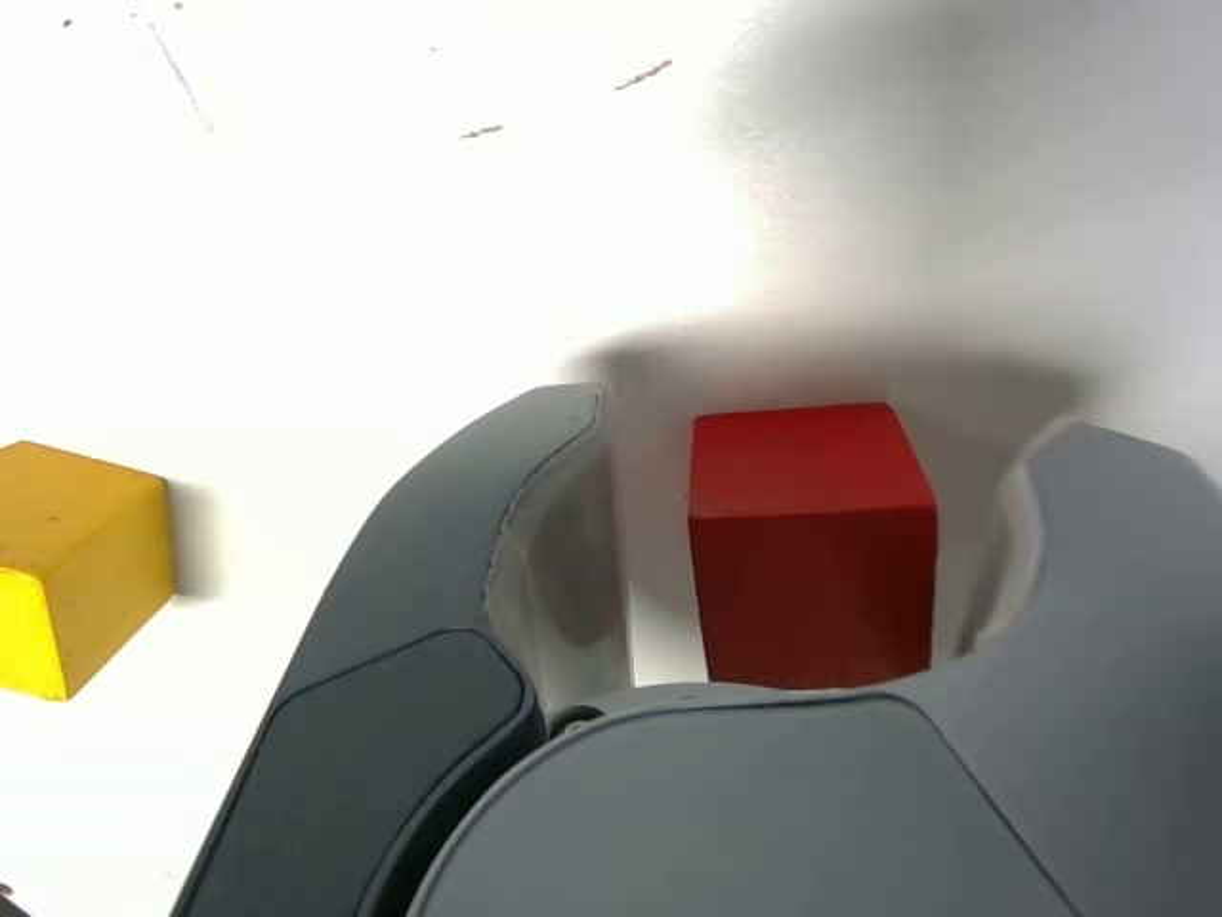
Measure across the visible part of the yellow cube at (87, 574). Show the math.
Actual size: about 5.5 cm
Opposite edges: (87, 457), (87, 682)
Size in the image = 682 - 457 = 225 px
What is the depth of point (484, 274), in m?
0.150
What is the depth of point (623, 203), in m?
0.140
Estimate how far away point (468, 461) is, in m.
0.101
